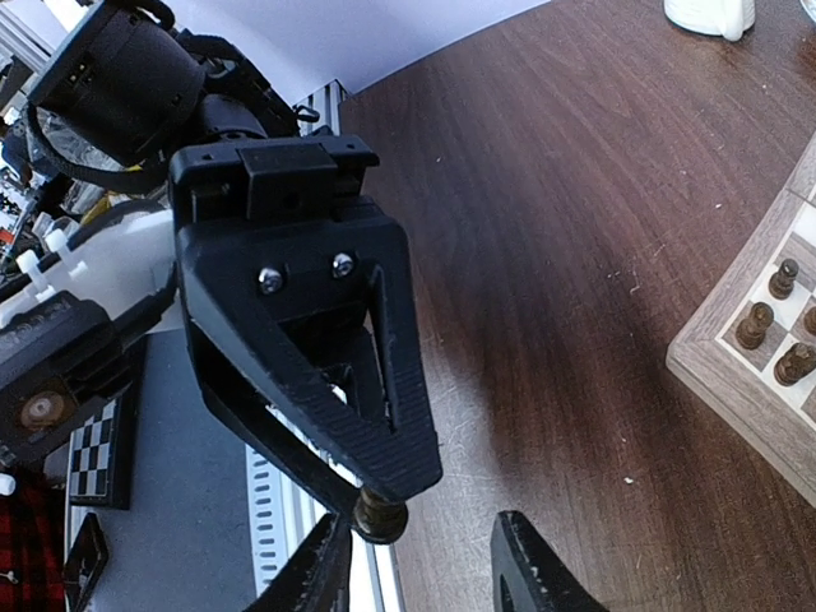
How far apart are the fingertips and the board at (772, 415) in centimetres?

about 19.8 centimetres

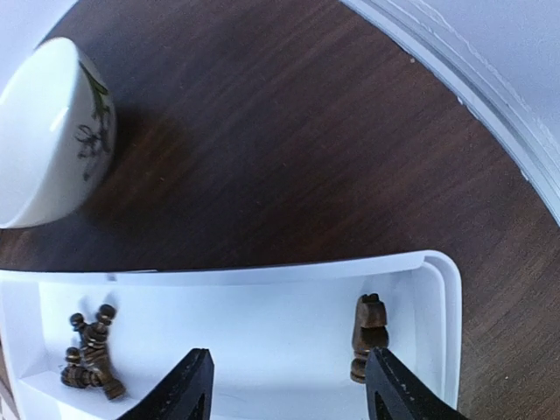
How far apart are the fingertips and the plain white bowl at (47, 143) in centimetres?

about 14.2 centimetres

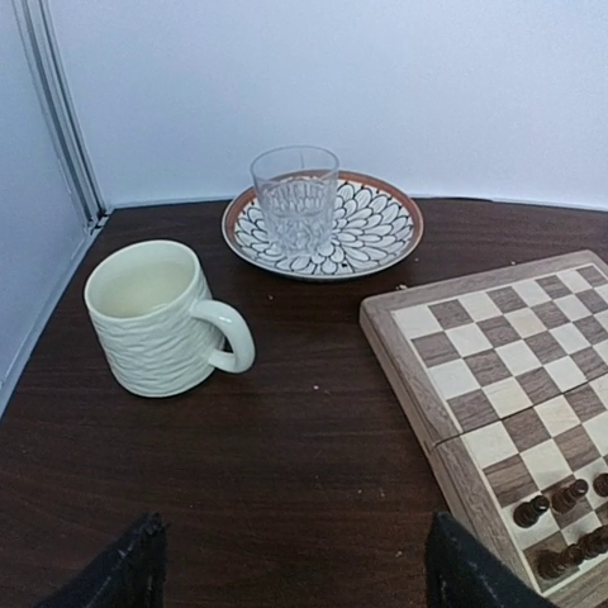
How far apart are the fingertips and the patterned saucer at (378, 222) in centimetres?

about 40.9 centimetres

